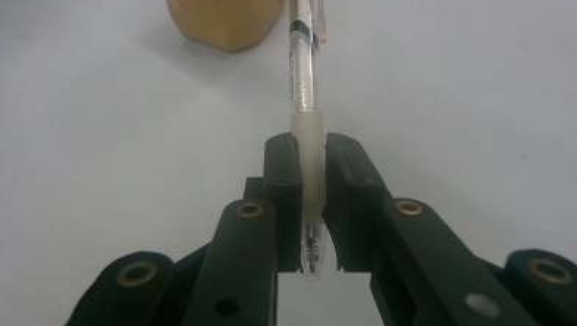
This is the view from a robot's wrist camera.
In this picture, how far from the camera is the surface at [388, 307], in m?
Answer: About 0.071 metres.
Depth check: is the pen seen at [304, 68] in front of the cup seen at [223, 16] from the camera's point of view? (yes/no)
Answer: Yes.
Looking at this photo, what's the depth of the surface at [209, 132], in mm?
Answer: About 191 millimetres.
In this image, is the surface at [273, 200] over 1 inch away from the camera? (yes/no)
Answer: Yes.
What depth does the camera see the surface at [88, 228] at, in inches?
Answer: About 6.6 inches.
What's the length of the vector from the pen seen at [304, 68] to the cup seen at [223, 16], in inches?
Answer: About 4.4 inches.
